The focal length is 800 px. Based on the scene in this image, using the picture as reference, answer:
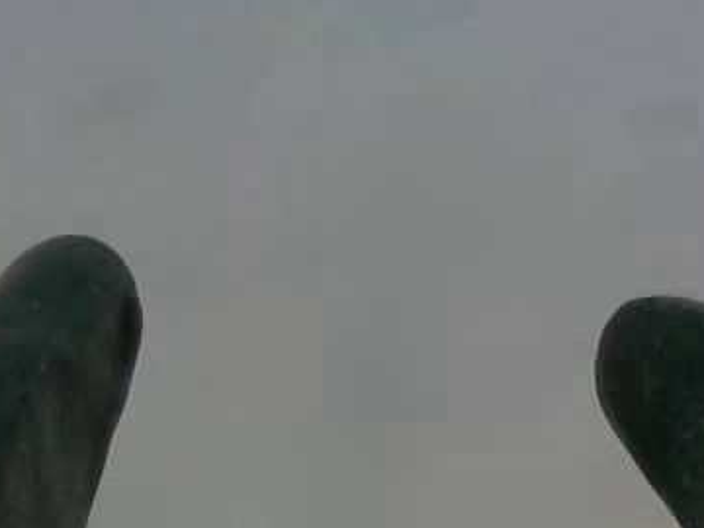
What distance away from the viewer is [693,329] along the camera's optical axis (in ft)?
0.296

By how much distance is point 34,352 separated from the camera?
0.071 meters

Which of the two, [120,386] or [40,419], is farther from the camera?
[120,386]

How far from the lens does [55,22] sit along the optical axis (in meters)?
0.307

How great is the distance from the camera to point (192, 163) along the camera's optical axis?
370mm

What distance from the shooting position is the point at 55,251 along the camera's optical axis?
9.6cm

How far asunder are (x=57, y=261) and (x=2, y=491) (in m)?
0.037

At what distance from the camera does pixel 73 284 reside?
3.48 inches

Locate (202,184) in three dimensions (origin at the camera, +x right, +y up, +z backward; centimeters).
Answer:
(-7.2, 3.8, -37.9)

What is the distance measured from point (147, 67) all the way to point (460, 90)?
156 millimetres

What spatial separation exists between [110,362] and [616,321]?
0.208 feet

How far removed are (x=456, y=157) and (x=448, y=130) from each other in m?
0.019

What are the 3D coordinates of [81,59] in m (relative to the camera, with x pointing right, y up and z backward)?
(-0.110, 0.083, -0.320)

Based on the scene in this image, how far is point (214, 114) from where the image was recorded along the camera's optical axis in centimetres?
35.9

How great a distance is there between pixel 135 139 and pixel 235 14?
0.232 feet

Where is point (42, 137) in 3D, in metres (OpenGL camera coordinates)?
(-0.131, 0.054, -0.333)

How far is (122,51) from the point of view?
0.324 metres

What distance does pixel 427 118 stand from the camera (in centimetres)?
40.5

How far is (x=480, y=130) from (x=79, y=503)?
0.368 m
